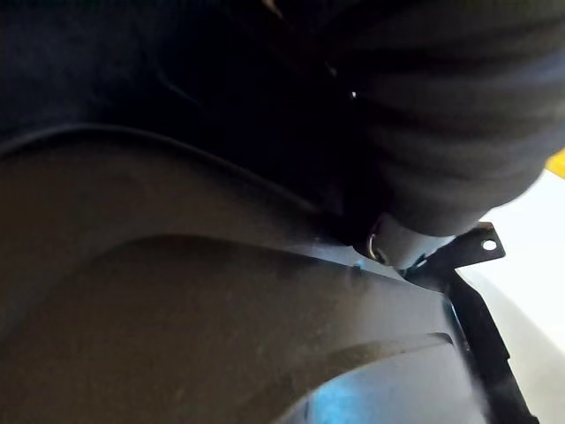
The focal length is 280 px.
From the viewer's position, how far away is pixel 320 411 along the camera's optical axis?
113 mm

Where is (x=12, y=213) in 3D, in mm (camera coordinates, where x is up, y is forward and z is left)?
(4, 75, 75)

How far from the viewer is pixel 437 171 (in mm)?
93

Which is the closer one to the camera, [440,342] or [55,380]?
[55,380]

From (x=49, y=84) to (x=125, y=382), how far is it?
0.287ft

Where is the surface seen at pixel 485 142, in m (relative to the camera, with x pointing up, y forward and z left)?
(0.024, 0.079, -0.056)

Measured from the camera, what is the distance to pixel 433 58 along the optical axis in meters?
0.068

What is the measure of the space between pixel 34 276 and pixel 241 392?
7.0 centimetres

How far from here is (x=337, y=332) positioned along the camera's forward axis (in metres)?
0.128

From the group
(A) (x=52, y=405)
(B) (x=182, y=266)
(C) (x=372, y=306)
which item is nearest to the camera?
(A) (x=52, y=405)

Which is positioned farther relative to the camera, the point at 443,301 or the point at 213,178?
the point at 443,301

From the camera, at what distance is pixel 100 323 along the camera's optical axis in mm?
79

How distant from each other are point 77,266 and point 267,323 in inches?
2.57

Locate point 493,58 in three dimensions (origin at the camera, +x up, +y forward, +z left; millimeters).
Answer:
(38, 62, -46)

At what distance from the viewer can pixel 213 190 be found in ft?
0.367

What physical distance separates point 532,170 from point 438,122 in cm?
3.7

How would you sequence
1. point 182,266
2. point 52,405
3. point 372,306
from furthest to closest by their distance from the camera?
1. point 372,306
2. point 182,266
3. point 52,405

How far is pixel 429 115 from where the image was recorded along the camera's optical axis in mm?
79

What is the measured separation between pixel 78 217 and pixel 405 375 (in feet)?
0.551

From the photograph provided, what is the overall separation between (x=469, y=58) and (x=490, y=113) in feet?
0.052

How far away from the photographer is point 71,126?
0.286ft

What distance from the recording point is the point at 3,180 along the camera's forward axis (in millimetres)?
76

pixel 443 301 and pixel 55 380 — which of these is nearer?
pixel 55 380
